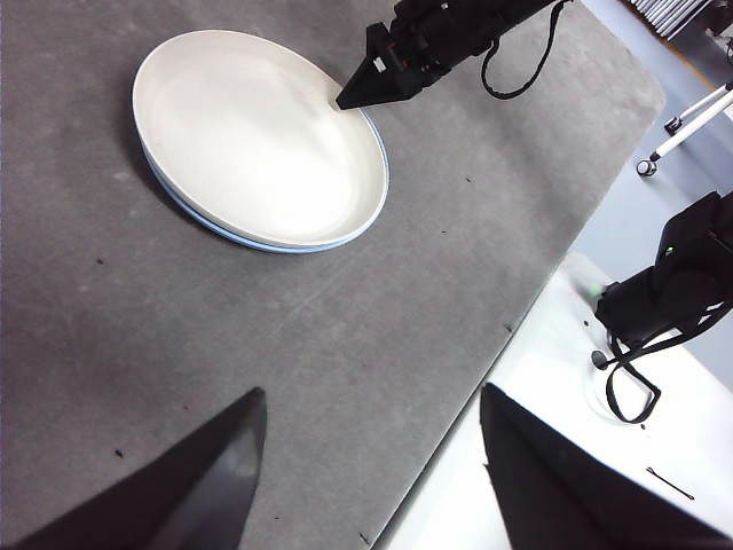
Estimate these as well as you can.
**Could you tell me the side and height adjustment to line the gripper up with the white plate seen at x=245, y=132?
(A) right 4 inches, down 1 inch (B) right 4 inches, up 1 inch (C) left 4 inches, down 1 inch (D) left 4 inches, up 1 inch**
(D) left 4 inches, up 1 inch

**If I'm looking through this camera, how far away is the white plate seen at x=245, y=132?
(A) 32 inches (B) 62 inches (C) 17 inches**
(C) 17 inches

